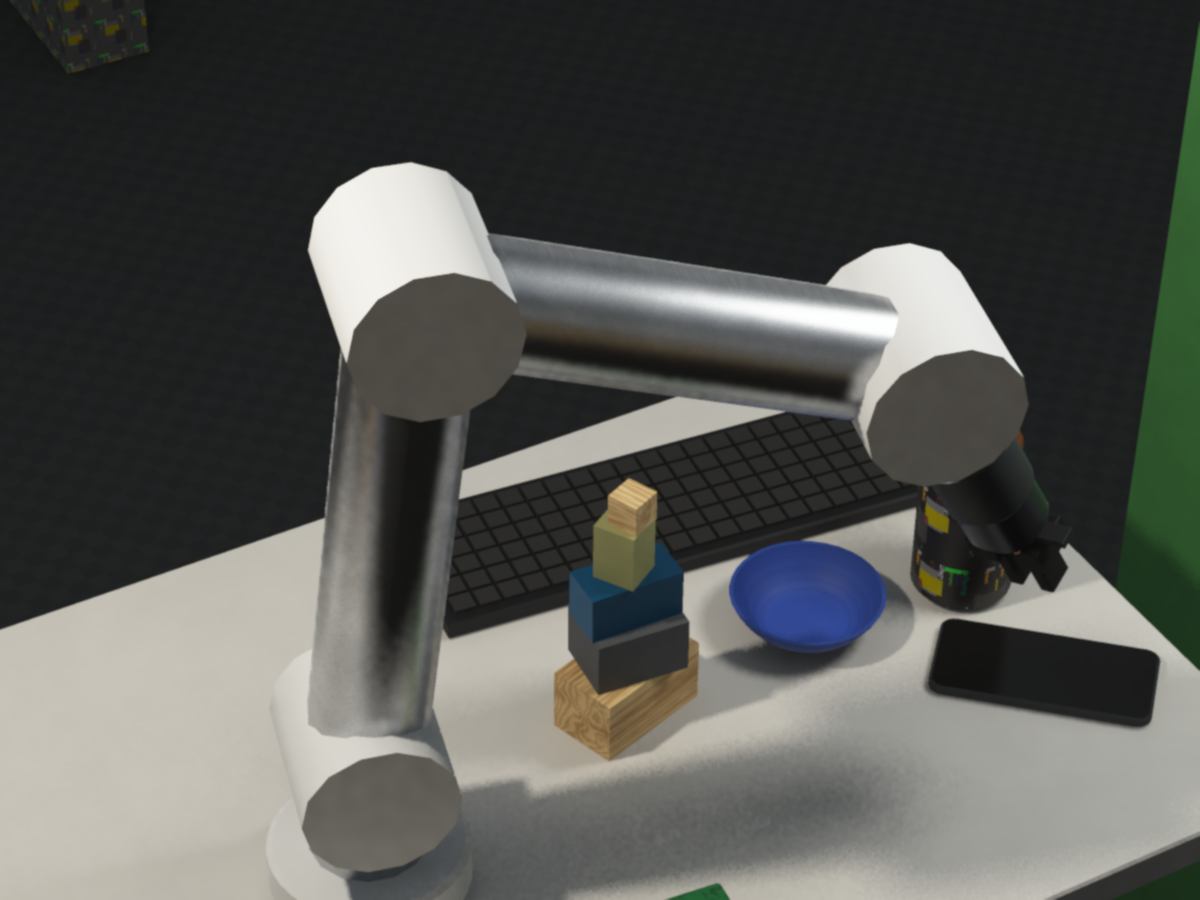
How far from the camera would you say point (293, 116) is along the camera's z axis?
171.84 inches

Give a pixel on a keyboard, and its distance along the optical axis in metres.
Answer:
(698, 510), 2.372 metres

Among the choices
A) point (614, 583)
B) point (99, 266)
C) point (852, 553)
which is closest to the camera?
point (614, 583)

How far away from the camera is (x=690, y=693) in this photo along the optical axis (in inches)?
87.78

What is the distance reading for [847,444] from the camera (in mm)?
2430

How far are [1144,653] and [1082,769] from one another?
0.401 ft

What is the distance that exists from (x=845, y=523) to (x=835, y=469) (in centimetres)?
5.2

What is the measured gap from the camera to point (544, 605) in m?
2.298

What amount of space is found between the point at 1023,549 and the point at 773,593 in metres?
0.310

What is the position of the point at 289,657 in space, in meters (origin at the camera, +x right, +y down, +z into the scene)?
(-0.220, 0.147, 2.265)

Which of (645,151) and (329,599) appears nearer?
(329,599)

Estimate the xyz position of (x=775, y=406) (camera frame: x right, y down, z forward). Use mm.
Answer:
(104, -26, 1898)

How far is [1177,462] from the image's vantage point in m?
2.806

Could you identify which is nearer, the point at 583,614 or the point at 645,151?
the point at 583,614

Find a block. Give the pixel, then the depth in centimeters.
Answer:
[623,605], 213.5 centimeters

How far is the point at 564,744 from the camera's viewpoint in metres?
2.199

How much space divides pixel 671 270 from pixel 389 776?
37.0 cm

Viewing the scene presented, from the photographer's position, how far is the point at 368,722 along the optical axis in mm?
1964

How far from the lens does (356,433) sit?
6.038 feet
